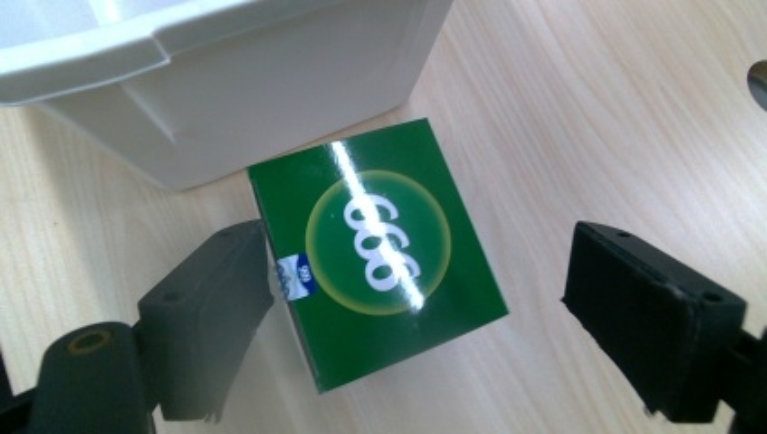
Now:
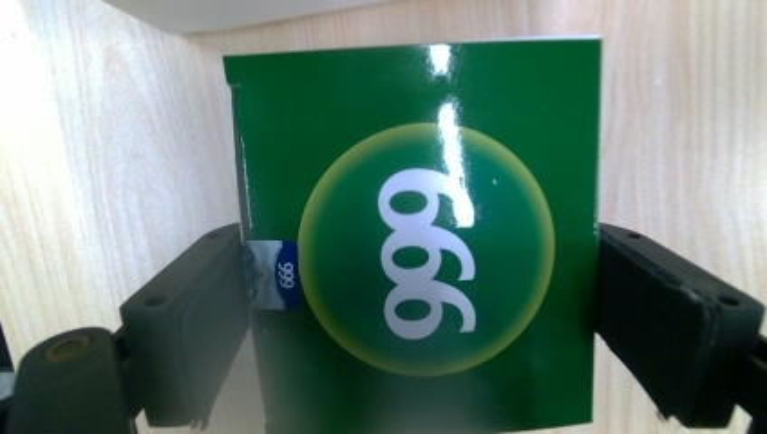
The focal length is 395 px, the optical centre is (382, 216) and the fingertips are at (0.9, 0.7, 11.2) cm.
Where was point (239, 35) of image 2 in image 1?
[223, 181]
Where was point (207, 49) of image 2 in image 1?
[200, 197]
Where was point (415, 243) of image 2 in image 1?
[371, 234]
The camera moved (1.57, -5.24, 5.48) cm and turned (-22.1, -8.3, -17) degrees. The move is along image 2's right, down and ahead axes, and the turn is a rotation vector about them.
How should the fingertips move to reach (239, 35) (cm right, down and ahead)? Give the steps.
Same point in image 1: (223, 181)
Lens distortion: small
Without the rotation = (223, 181) rotated by (22.1, 8.3, 17) degrees = (311, -22)
Disparity in x = 311 - 239 = 72 px
Pixels from centre = 311 - 382 = -71 px
Depth = (focal length * move right - pixels from centre * move ahead) / disparity = (395 * 1.57 - (-71) * 5.48) / 72 = (620.15 - (-389.08)) / 72 = 1009.23 / 72 = 14.0 cm
Right of the camera = (x - centre x) * depth / focal length = (239 - 382) * 14.0 / 395 = -5.1 cm
Down from the camera = (y - centre y) * depth / focal length = (35 - 216) * 14.0 / 395 = -6.4 cm
From the fingertips = (right, down, depth) - fingertips = (-5.1, -6.4, 14.0) - (0.9, 0.7, 11.2) = (-6.0, -7.1, 2.8) cm
If I closed now, would that point be between the fingertips? no
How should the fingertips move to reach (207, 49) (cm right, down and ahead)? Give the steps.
Same point in image 1: (200, 197)
Lens distortion: small
Without the rotation = (200, 197) rotated by (22.1, 8.3, 17) degrees = (285, -9)
Disparity in x = 285 - 207 = 78 px
Pixels from centre = 285 - 382 = -97 px
Depth = (focal length * move right - pixels from centre * move ahead) / disparity = (395 * 1.57 - (-97) * 5.48) / 78 = (620.15 - (-531.56)) / 78 = 1151.71 / 78 = 14.8 cm
Right of the camera = (x - centre x) * depth / focal length = (207 - 382) * 14.8 / 395 = -6.6 cm
Down from the camera = (y - centre y) * depth / focal length = (49 - 216) * 14.8 / 395 = -6.3 cm
From the fingertips = (right, down, depth) - fingertips = (-6.6, -6.3, 14.8) - (0.9, 0.7, 11.2) = (-7.5, -7.0, 3.6) cm
If I closed now, would that point be between the fingertips? no
